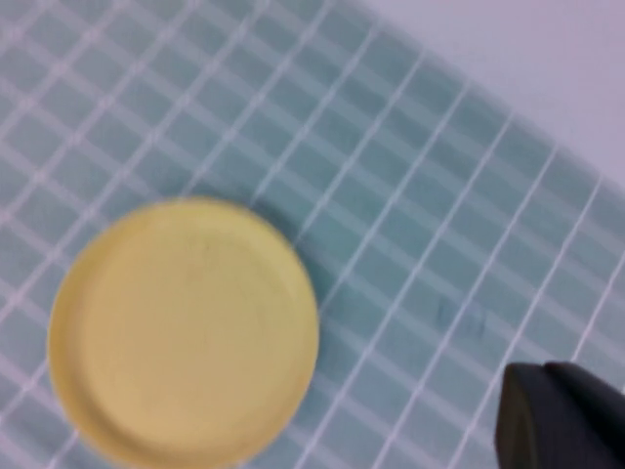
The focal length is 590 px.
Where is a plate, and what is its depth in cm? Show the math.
Location: (183, 330)
Edges: (48, 333), (317, 333)
Span in the image = 317 - 48 = 269 px
Actual span ≈ 19.5 cm
Distance from the camera = focal length * actual span / span in the image = 590 * 19.5 / 269 = 42.8 cm
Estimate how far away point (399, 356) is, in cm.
47.5
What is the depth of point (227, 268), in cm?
46.2
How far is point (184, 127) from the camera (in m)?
0.503
